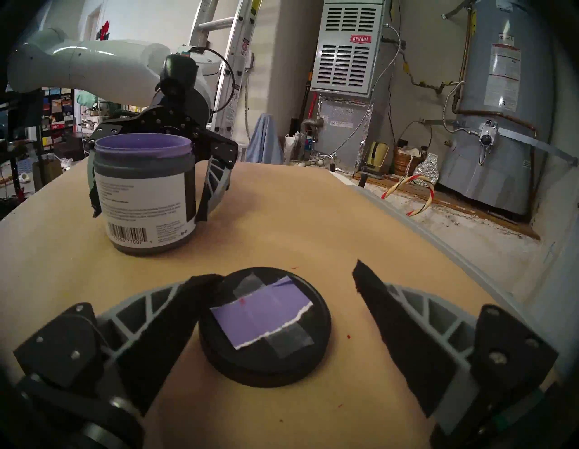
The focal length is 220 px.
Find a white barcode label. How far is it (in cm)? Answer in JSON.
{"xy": [137, 234], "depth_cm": 14.4}
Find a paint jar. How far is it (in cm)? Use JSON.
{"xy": [143, 170], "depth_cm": 12.9}
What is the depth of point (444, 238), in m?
1.113
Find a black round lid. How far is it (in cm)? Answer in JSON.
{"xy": [254, 365], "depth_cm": 9.1}
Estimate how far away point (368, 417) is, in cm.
8.1
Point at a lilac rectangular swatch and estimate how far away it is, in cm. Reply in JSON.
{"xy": [254, 317], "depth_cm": 11.3}
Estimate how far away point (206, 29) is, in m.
1.163
